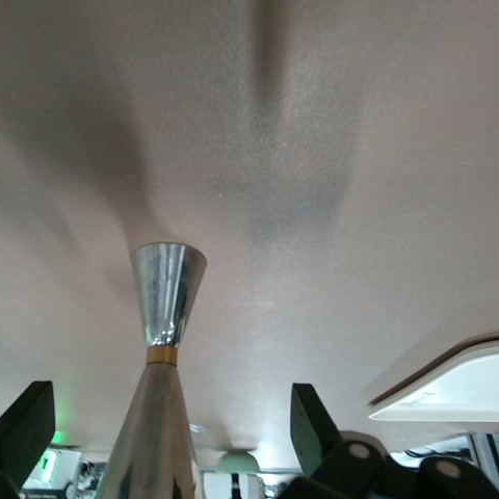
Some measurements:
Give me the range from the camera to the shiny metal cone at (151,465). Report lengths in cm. 13.9 centimetres.
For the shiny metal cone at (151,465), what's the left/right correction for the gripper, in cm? About 0.6 centimetres to the left, I think.
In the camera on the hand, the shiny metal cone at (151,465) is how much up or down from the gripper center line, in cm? Offset is 0.9 centimetres down.
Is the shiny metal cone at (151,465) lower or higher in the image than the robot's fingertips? The shiny metal cone at (151,465) is lower in the image.
